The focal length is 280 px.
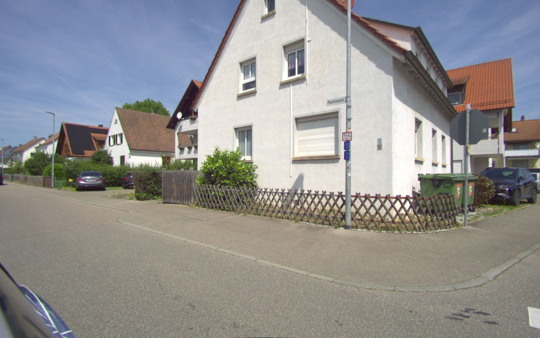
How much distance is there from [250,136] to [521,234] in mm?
8818

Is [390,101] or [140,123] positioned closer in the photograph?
[390,101]

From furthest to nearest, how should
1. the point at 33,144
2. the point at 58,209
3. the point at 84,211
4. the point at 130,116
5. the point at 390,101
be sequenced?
the point at 33,144 → the point at 130,116 → the point at 58,209 → the point at 84,211 → the point at 390,101

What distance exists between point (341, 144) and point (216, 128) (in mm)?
6175

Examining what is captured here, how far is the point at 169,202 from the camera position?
1164 cm

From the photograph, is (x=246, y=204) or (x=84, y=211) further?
(x=84, y=211)

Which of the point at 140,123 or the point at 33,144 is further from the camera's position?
the point at 33,144

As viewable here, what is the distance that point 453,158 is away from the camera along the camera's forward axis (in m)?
15.4

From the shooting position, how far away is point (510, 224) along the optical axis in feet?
25.1

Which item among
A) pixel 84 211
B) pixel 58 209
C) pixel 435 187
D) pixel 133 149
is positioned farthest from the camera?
pixel 133 149

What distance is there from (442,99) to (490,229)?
21.2ft

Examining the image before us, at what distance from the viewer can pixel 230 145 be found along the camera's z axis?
39.7 ft

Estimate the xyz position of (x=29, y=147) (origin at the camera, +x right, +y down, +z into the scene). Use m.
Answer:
(-61.20, -5.17, 72.78)

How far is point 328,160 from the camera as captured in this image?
899cm

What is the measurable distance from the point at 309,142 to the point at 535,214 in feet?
26.7

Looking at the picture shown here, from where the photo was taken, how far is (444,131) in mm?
14033

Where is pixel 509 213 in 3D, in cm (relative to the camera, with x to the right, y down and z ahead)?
(837, 151, 963)

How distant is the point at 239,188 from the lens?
9.55m

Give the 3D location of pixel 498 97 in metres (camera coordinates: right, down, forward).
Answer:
(18.23, -5.37, 22.01)

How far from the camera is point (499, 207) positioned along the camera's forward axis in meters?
10.9

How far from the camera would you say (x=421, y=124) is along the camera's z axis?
1046cm

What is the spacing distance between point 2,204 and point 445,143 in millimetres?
21711

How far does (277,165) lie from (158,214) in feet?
14.4
